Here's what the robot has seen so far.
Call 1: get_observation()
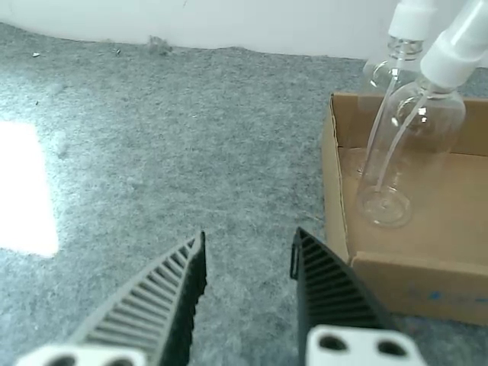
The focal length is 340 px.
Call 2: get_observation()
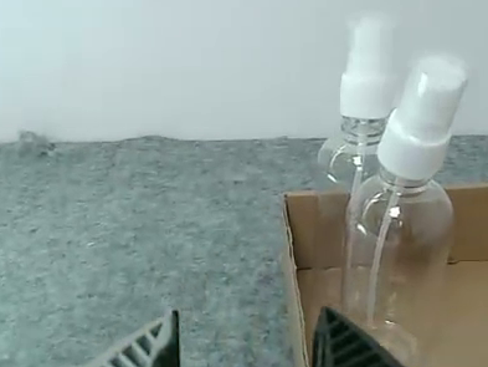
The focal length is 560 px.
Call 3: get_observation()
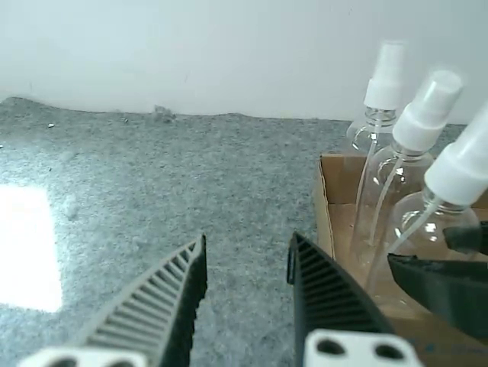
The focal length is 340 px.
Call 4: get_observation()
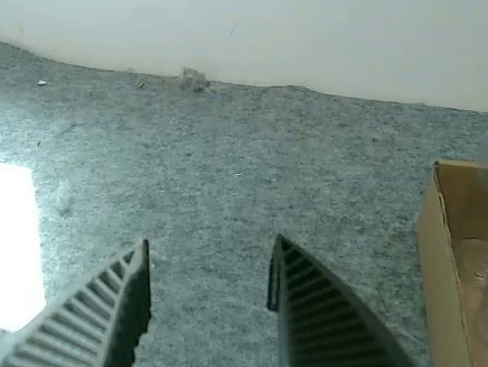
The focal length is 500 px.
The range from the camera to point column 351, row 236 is 321 mm.
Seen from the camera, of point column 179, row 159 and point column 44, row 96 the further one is point column 44, row 96.
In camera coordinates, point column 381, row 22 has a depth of 432 mm.
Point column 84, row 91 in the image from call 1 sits 378 mm from the camera.
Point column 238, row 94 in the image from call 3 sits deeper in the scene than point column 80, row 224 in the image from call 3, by 145 mm.
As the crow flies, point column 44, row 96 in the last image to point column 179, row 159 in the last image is 180 mm.
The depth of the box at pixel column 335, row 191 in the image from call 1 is 213 mm.
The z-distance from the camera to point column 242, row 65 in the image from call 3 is 440 mm.
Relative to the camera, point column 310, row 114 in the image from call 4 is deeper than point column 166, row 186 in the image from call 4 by 82 mm.
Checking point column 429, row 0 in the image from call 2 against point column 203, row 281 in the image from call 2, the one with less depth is point column 203, row 281 in the image from call 2.
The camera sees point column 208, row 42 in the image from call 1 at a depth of 442 mm.
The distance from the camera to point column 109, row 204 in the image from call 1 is 265 mm.
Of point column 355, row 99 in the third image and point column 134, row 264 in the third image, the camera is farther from point column 355, row 99 in the third image.
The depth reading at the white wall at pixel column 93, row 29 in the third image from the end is 444 mm.
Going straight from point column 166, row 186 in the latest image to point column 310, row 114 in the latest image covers 153 mm.
